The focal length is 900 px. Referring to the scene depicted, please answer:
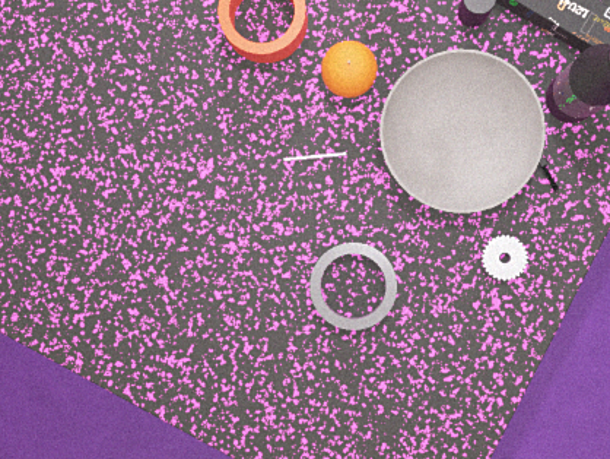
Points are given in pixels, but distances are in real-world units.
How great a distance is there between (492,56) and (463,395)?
39.1 centimetres

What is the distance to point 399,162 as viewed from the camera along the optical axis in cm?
104.4

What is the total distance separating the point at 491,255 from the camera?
104.4 centimetres

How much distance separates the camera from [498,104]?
105.6 cm

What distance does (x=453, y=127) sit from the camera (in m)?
1.063

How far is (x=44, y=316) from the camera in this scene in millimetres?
1086

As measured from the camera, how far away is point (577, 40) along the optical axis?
103.1 cm

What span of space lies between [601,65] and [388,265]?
1.057 ft

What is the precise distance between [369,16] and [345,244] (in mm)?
274

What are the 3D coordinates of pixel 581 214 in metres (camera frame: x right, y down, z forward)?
(0.322, -0.018, 1.056)

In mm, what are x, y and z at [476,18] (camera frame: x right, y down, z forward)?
(195, -239, 1030)

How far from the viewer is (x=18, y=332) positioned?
108.7 centimetres

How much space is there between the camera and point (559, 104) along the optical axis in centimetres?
101.1

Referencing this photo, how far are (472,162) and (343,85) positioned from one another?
0.583 feet
